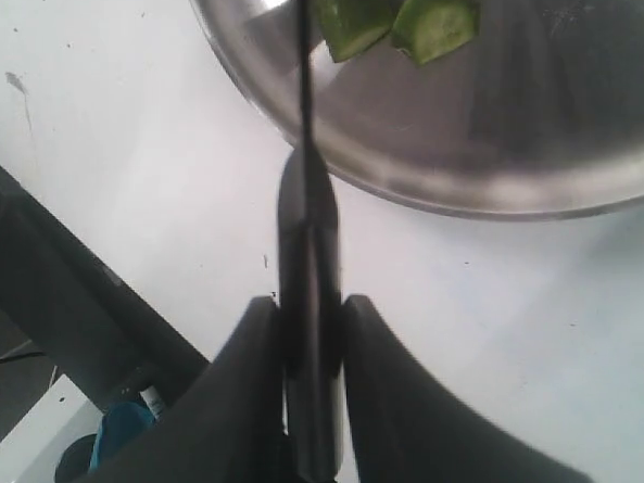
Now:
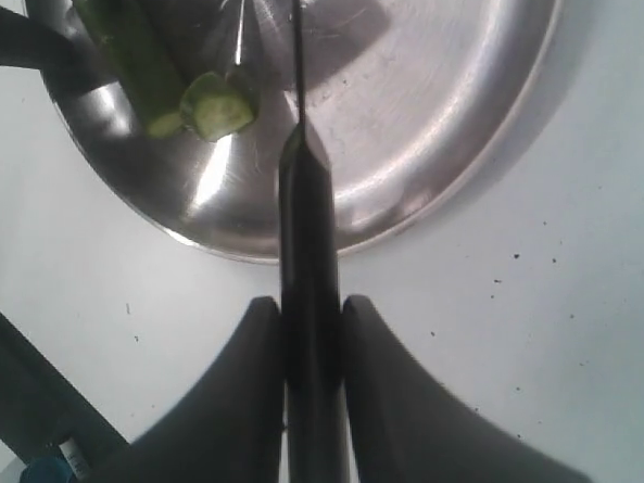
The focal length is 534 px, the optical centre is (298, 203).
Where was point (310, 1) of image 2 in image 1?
out of view
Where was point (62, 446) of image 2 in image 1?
[143, 393]
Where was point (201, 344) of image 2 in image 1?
hidden
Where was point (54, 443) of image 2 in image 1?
[133, 389]
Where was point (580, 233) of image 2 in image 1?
out of view
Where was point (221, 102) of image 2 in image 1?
[446, 14]
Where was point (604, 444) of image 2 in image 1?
out of view
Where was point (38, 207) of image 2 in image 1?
[156, 144]
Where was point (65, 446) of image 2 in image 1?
[146, 393]
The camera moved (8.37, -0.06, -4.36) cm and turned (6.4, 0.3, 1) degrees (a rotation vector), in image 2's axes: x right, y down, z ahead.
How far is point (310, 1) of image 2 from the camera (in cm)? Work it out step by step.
Match in image 1: out of view, so can't triangulate
Depth ≈ 22.7 cm
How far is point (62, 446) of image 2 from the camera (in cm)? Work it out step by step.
Match in image 1: (143, 393)
Lens distortion: small
Corrected for the turn = (143, 393) rotated by (-6.4, -0.3, -1) degrees = (136, 467)
Disparity in x = 136 − 62 = 74 px
Pixels from centre = 136 − 298 = -162 px
Depth = (focal length × move right − pixels from centre × move ahead) ÷ disparity = (534 × 8.37 − (-162) × (-4.36)) ÷ 74 = (4469.58 − 706.32) ÷ 74 = 3763.26 ÷ 74 = 50.9 cm
